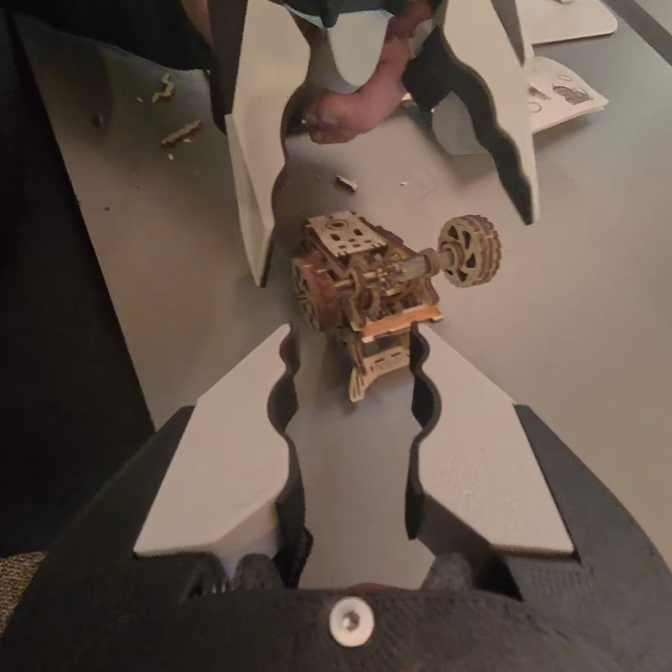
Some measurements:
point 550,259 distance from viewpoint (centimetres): 26.3
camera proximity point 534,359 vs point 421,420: point 421,420
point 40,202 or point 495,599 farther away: point 40,202
